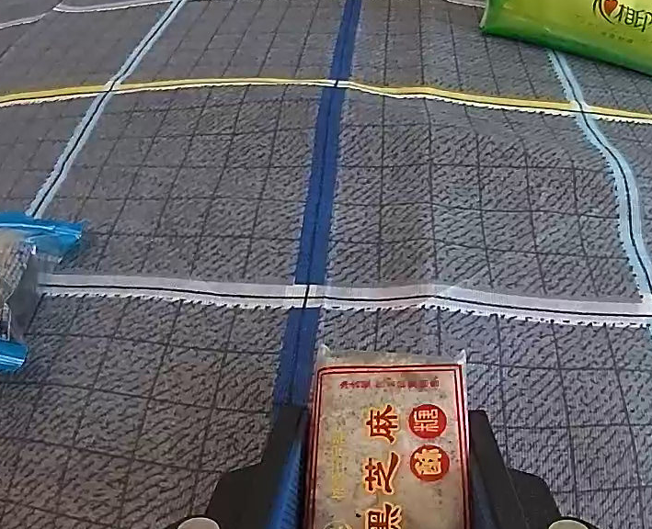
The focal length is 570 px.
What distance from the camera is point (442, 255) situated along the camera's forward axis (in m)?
0.16

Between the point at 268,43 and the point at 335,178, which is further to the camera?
the point at 268,43

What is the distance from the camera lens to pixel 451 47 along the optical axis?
9.84 inches

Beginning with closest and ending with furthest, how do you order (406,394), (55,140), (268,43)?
1. (406,394)
2. (55,140)
3. (268,43)

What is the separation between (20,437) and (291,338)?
0.258 feet

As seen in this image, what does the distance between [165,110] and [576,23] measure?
188mm

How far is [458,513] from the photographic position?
0.309 feet

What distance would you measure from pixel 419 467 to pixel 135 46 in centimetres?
25.5

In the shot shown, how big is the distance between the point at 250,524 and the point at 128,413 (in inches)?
2.60

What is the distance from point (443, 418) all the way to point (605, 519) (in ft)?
0.16

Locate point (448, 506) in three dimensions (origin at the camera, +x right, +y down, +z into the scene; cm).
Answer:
(2.2, 4.4, 9.5)

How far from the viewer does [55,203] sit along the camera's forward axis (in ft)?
0.62

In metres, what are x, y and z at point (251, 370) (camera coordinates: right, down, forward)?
(-0.019, 0.027, 0.141)

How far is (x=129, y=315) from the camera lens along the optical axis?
154 mm

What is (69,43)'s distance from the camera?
282 millimetres

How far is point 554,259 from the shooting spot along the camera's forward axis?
0.16 m

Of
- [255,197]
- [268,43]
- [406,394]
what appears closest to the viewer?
[406,394]

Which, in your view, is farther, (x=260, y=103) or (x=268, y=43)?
(x=268, y=43)

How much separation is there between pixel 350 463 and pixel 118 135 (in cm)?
16.8

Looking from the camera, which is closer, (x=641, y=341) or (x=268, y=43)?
(x=641, y=341)

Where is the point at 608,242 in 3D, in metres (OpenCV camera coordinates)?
(0.090, -0.007, 0.165)

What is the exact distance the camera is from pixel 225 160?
0.20m

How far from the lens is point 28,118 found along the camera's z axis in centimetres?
23.1
